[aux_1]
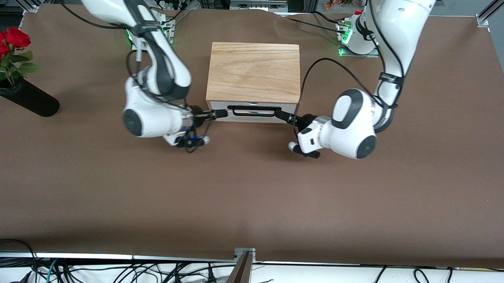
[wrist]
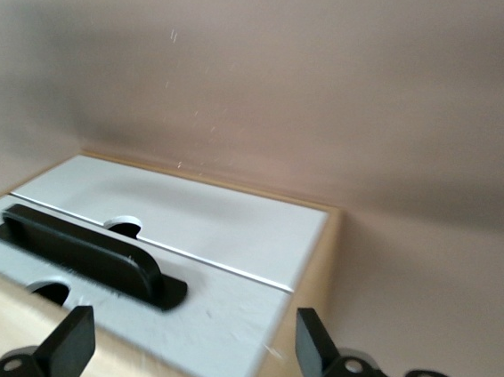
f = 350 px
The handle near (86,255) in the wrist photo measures 3.7 cm across.
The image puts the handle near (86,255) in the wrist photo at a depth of 26.5 cm.
